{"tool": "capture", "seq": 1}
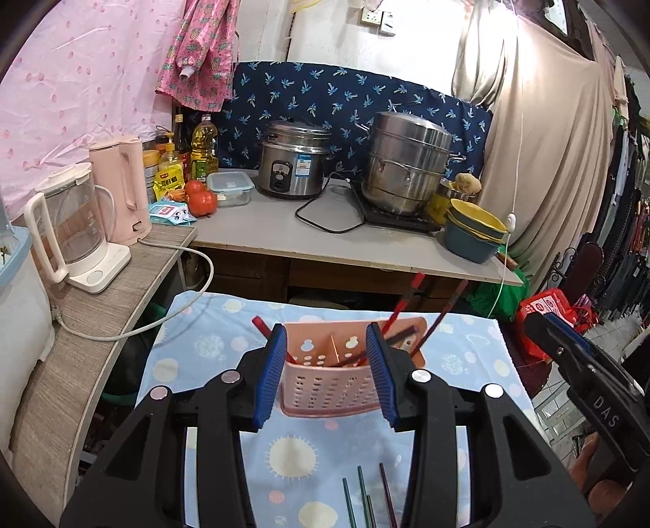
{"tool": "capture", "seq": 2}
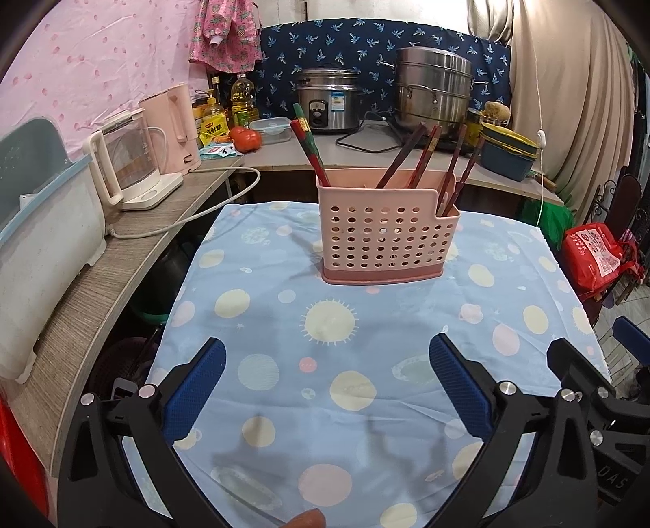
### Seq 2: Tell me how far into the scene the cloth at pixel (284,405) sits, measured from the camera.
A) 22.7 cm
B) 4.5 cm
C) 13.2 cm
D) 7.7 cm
A

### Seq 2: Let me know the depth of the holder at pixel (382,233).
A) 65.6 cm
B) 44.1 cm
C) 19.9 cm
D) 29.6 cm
D

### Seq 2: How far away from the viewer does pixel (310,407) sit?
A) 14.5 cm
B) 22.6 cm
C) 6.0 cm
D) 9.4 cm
B

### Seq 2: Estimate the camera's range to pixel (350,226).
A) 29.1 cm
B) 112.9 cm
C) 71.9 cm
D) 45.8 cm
A

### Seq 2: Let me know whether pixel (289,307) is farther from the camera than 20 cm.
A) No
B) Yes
B

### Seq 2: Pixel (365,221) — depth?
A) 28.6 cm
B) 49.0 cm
A

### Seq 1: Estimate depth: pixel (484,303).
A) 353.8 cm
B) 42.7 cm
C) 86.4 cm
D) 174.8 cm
C

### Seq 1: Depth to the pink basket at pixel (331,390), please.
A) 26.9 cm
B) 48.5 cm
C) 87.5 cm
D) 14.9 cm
A

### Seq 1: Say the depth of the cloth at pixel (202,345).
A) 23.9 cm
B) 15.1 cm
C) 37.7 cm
C

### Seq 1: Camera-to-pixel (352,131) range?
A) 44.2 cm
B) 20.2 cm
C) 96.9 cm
C

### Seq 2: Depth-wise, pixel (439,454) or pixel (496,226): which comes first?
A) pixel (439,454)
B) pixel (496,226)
A

